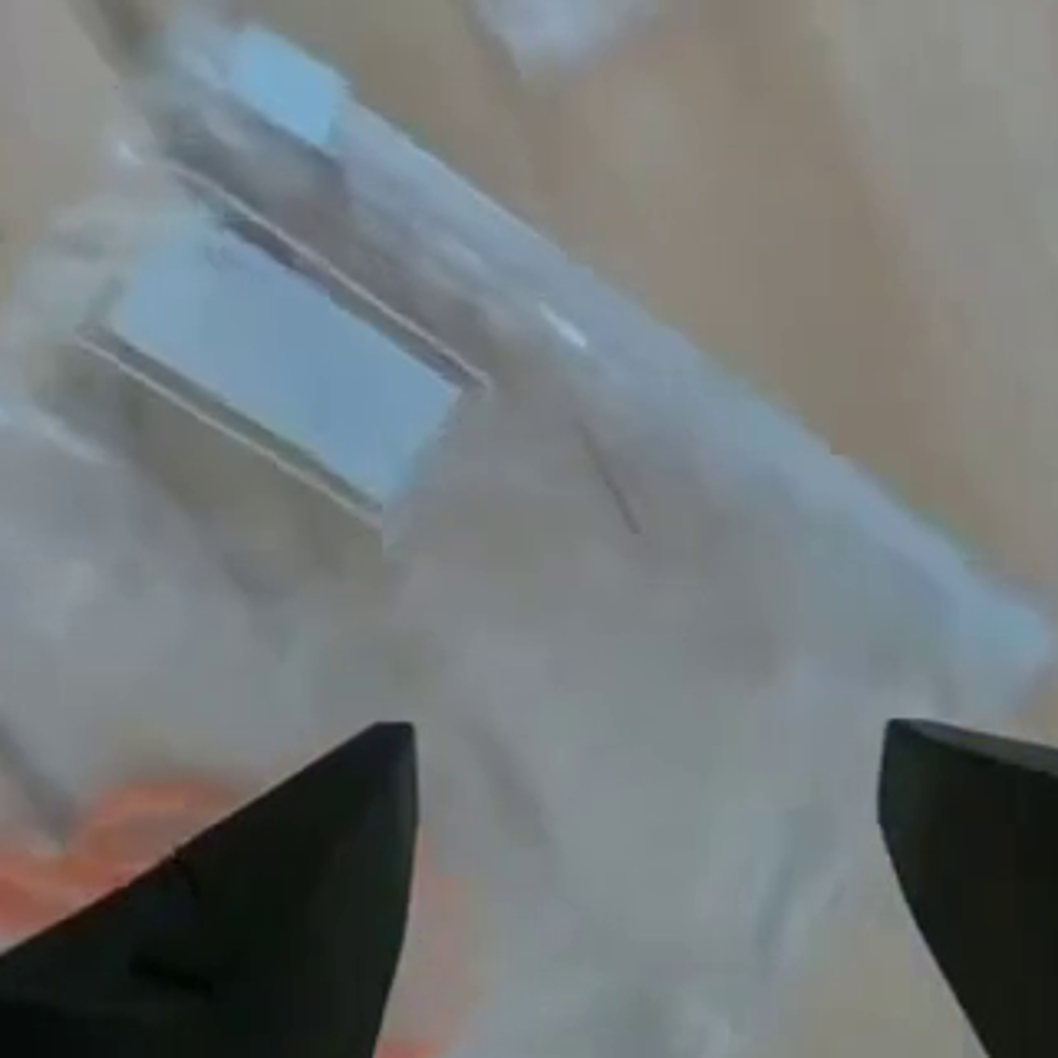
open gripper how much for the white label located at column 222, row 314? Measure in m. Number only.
0.022
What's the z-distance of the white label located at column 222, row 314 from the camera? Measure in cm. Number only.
15.3
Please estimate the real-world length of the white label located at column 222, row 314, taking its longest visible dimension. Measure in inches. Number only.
1.9
